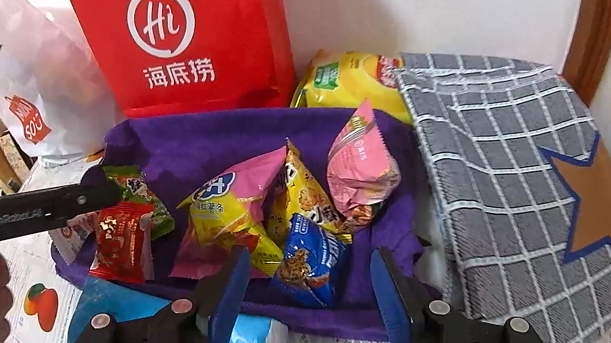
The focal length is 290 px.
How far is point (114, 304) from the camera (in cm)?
14.1
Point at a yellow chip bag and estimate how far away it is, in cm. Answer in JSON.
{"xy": [350, 78], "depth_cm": 30.3}
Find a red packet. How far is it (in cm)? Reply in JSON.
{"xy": [120, 239], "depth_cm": 18.2}
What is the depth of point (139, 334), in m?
0.064
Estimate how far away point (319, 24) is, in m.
0.335
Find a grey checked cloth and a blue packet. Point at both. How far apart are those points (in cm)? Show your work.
Grey checked cloth: pixel (512, 166), depth: about 22.7 cm
Blue packet: pixel (312, 258), depth: about 18.9 cm
Difference across the image: about 20.6 cm
Depth difference = 22.7 - 18.9 = 3.8 cm
Straight-line distance = sqrt(difference across the image^2 + depth difference^2) = sqrt(20.6^2 + 3.8^2) = 20.9 cm
